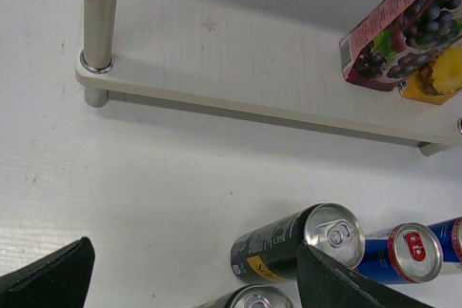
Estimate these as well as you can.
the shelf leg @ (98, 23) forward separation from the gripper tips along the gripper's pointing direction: 215 mm
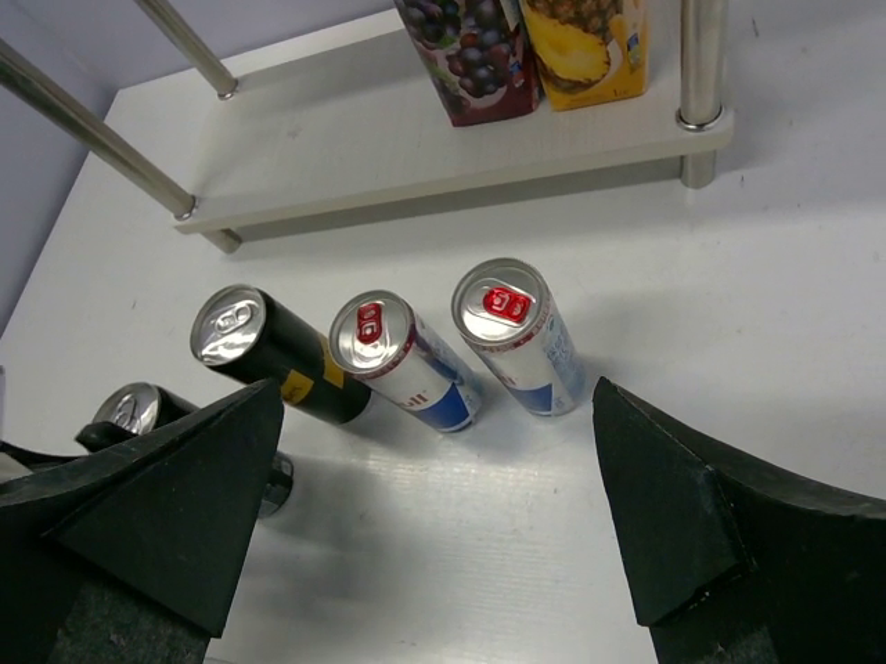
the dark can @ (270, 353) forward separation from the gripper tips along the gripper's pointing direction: 116 mm
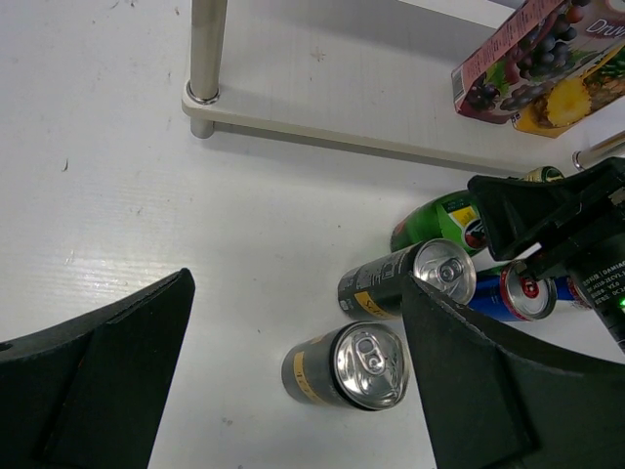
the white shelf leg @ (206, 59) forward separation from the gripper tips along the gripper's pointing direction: 217 mm
